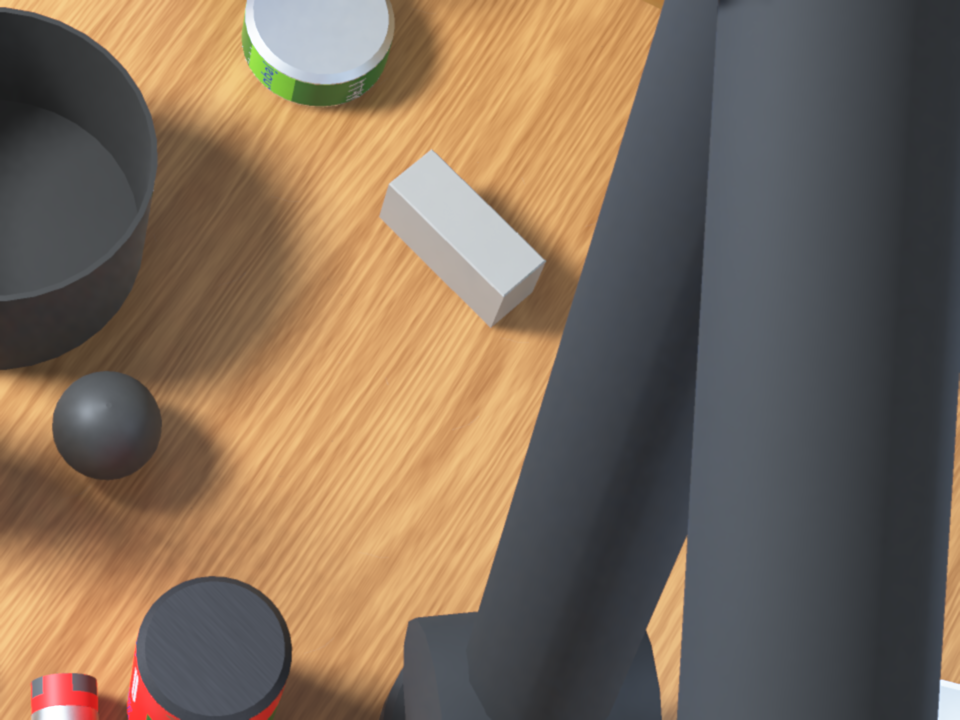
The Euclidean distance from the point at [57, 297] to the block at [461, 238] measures 0.23 metres.
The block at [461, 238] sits 1.36 metres from the camera.
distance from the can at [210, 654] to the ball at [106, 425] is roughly 0.16 metres
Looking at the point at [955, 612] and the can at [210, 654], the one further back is the point at [955, 612].
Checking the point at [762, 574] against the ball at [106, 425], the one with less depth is the point at [762, 574].
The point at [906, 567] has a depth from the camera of 0.69 metres.
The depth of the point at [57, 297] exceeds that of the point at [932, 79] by 0.58 metres.
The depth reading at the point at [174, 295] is 1.37 metres.
